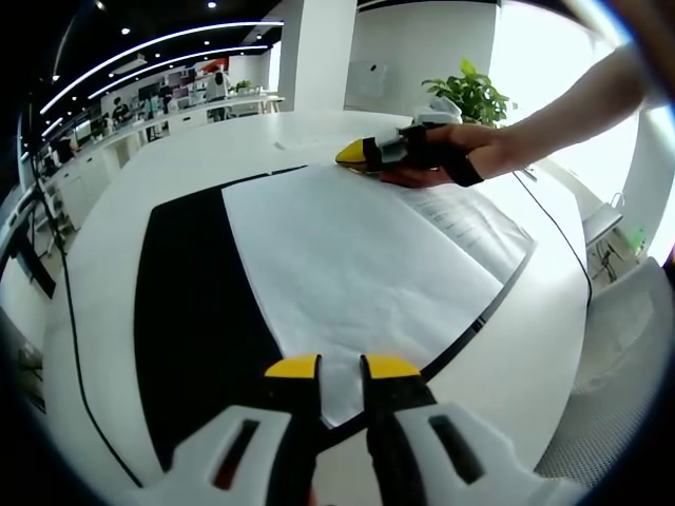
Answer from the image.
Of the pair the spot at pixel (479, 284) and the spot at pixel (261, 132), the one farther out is the spot at pixel (261, 132).
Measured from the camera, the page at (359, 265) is 17.9 cm away.
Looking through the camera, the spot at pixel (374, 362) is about 9.8 cm away.
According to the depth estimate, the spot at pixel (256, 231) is 20.4 cm from the camera.
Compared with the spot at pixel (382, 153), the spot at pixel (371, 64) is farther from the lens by 209.3 cm.
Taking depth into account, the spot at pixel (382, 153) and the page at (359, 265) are 16.8 cm apart.
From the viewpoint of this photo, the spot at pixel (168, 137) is 58.5 cm away.
